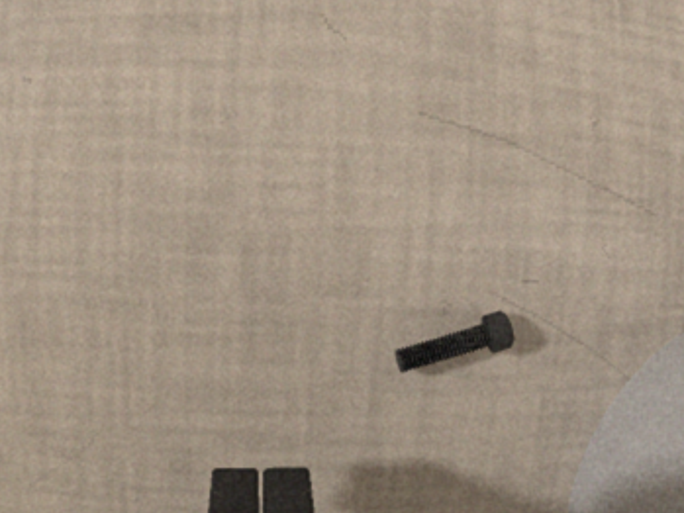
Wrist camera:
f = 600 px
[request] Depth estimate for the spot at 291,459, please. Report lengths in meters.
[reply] I'd estimate 0.117m.
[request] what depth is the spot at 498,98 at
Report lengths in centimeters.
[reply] 11.5cm, roughly.
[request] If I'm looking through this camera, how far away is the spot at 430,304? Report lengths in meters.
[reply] Close to 0.118m.
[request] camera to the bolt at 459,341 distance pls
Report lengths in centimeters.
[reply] Approximately 11.3cm.
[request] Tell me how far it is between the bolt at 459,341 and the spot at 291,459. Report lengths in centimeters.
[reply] Just about 4.1cm.
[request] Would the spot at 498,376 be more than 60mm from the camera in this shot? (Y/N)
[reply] Y.
